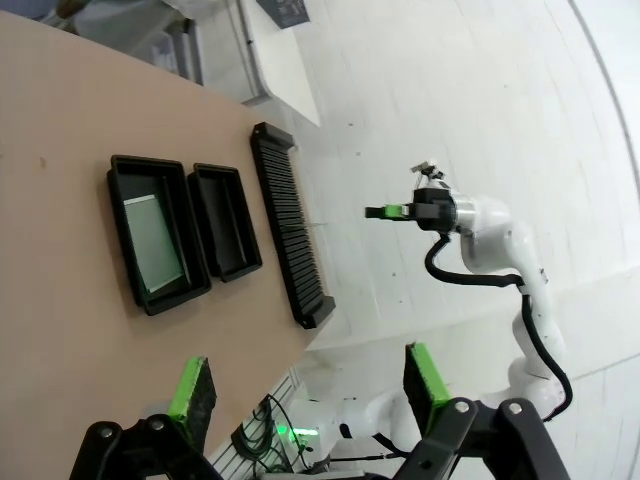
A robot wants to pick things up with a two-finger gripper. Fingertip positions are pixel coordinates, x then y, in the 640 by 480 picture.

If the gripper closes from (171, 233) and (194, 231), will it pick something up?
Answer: Yes

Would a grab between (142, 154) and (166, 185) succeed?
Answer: No

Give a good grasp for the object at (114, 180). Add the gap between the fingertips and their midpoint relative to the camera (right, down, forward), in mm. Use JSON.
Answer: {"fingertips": [[151, 150], [158, 190]], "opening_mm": 58, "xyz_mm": [-226, -103, 458]}

